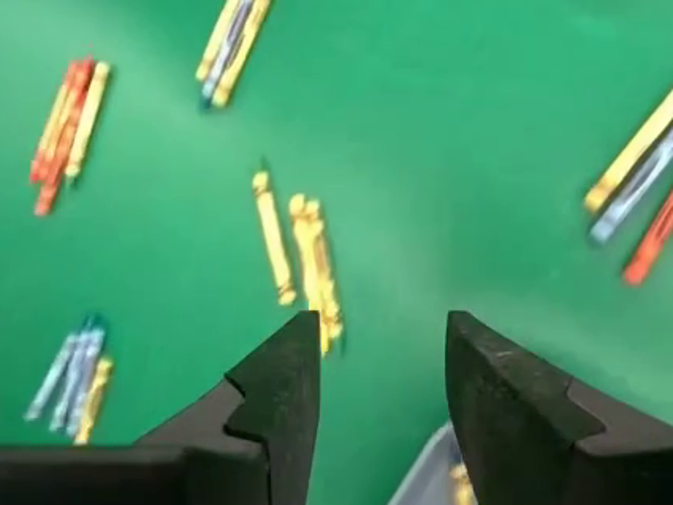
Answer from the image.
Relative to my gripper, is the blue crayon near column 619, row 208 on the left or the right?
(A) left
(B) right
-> B
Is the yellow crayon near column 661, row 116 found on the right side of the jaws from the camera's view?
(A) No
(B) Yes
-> B
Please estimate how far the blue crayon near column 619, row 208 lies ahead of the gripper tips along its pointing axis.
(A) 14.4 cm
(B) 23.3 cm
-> A
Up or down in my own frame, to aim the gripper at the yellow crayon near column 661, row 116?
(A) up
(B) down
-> A
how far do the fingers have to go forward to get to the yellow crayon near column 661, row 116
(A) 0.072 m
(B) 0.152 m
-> B
